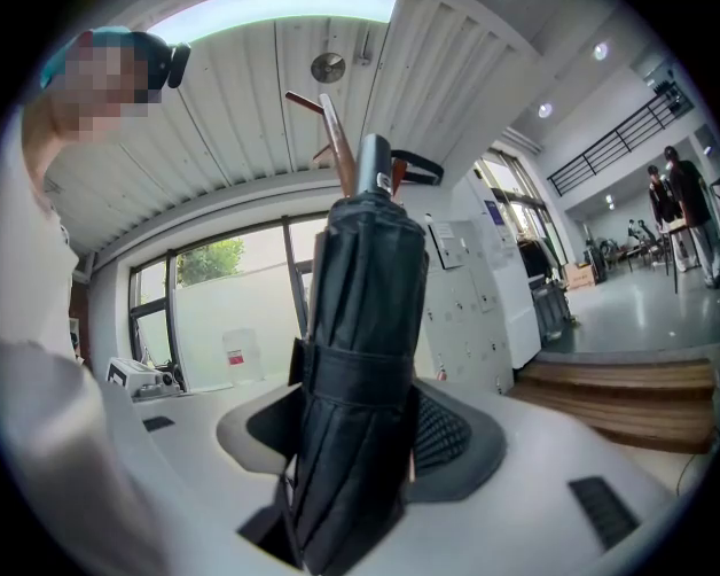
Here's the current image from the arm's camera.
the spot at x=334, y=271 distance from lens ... 0.2 ft
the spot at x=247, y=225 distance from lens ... 6.2 ft
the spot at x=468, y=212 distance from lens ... 7.0 ft
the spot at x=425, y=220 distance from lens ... 4.7 ft
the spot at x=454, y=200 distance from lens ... 7.0 ft
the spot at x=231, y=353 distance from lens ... 3.6 ft
